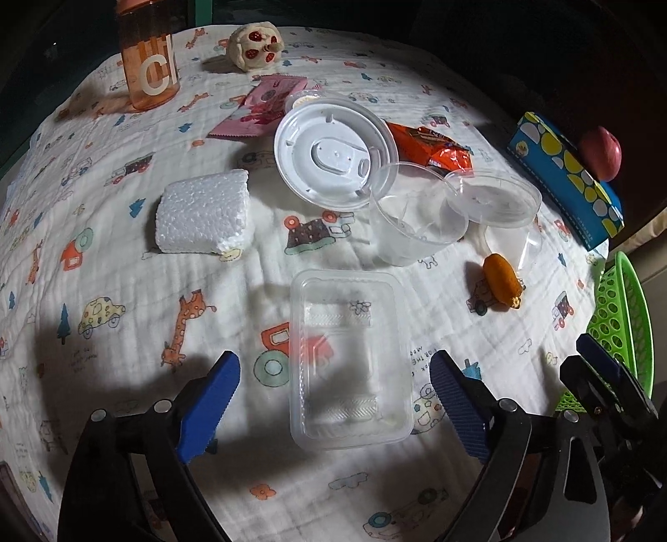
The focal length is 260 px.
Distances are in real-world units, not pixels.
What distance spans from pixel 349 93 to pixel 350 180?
0.629 ft

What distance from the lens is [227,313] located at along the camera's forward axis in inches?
5.55

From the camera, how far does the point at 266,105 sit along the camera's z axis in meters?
0.22

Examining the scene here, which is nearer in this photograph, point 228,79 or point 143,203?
point 143,203

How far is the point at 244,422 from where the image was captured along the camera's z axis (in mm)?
119

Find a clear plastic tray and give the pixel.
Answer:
(350,359)

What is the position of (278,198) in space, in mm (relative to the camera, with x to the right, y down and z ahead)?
(-40, -63, 180)

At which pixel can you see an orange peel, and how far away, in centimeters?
[502,282], 16.1 centimeters

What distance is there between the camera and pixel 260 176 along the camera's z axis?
186 mm

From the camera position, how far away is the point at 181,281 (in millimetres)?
143

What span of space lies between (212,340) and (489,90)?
792mm

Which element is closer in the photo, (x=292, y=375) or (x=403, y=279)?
(x=292, y=375)

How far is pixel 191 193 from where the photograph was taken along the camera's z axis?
0.14 meters

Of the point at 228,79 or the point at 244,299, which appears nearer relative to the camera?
the point at 244,299

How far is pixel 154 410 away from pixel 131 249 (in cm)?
13.6

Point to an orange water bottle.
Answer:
(150, 54)

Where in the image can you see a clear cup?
(417, 217)

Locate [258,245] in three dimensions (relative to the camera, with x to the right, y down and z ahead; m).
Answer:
(-0.048, -0.025, 0.161)

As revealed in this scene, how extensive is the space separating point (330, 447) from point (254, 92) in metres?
0.34

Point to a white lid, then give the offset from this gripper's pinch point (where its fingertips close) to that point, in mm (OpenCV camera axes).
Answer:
(334,156), offset (1, -131, 49)

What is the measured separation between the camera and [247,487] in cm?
10.3

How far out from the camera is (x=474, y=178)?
219 millimetres

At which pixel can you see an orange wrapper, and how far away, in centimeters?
[434,148], 20.0 centimeters
